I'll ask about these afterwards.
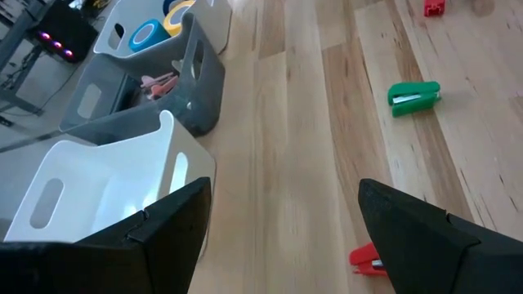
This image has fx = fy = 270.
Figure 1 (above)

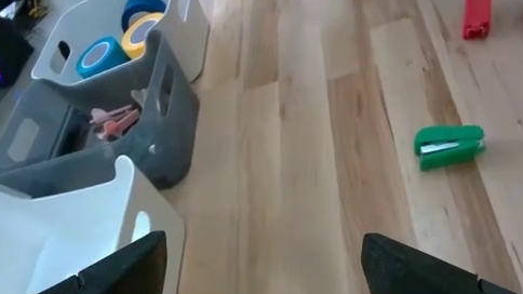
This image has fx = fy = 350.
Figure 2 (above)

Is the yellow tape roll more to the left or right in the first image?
left
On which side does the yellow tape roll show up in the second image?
left
